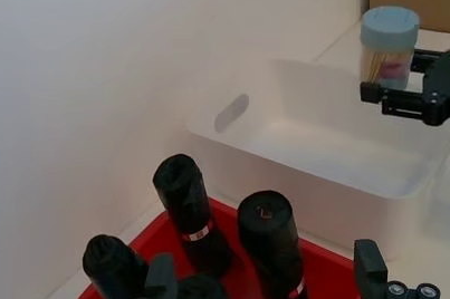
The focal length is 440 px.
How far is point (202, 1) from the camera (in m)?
0.593
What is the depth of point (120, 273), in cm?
35.2
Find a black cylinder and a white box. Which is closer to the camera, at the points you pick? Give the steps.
Black cylinder: pixel (265, 218), depth ~ 35.2 cm
White box: pixel (290, 128), depth ~ 69.1 cm
Compare the depths: 35.2 < 69.1
Closer: black cylinder
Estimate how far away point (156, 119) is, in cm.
58.2
